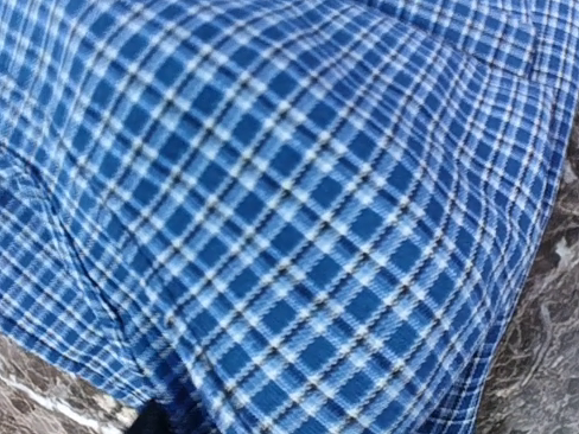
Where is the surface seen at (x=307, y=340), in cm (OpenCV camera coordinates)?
(0.3, 2.1, 6.7)

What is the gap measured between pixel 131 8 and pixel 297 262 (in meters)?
0.060

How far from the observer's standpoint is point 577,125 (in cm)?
10.1

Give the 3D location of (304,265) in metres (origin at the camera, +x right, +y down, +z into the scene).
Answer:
(0.003, 0.008, 0.070)

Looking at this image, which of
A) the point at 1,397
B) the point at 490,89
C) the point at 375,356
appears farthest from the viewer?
the point at 1,397

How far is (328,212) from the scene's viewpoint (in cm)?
7.1

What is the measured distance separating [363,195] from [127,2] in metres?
0.061

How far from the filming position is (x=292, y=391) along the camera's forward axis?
2.55 inches

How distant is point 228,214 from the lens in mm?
74

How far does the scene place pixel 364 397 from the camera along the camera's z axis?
6.3 cm

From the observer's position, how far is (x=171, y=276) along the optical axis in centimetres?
7.6

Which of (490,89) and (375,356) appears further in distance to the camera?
(490,89)

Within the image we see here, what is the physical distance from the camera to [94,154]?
7.9 centimetres

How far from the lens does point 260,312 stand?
0.229 ft

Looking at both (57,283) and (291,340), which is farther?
(57,283)

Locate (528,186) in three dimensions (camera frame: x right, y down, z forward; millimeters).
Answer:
(56, -6, 84)

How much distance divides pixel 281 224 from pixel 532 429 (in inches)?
4.34

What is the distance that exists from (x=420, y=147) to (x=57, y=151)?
3.23 inches

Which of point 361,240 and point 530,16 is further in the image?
point 530,16

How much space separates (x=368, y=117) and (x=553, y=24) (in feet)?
0.238

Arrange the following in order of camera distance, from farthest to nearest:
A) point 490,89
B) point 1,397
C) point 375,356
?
point 1,397, point 490,89, point 375,356

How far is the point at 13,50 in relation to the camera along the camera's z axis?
0.269ft

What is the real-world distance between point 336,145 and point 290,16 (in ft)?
0.109
